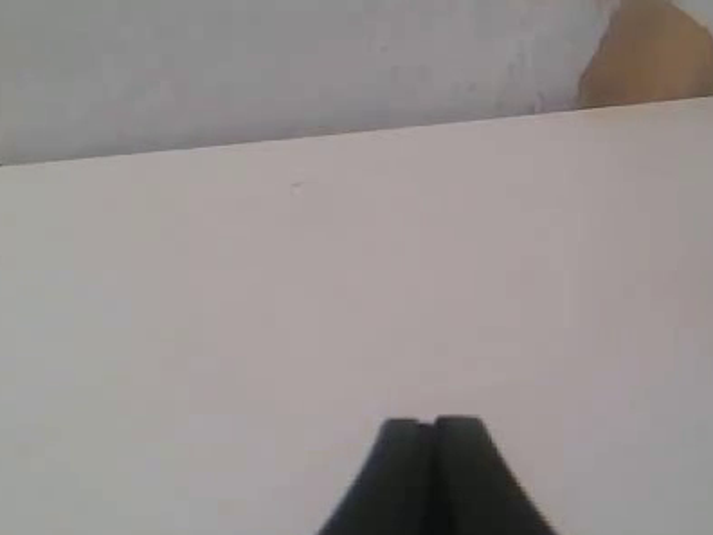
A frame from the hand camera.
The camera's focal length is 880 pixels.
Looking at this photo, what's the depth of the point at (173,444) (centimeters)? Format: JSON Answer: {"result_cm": 43.5}
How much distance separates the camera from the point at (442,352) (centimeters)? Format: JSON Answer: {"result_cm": 45.3}
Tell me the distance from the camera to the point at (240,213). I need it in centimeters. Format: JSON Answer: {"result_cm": 64.6}
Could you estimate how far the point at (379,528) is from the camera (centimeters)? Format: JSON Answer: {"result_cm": 8.7}
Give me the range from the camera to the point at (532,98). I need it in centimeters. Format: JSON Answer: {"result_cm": 70.1}
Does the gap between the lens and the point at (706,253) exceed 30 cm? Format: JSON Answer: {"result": true}
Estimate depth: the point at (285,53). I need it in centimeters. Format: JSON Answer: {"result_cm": 72.2}
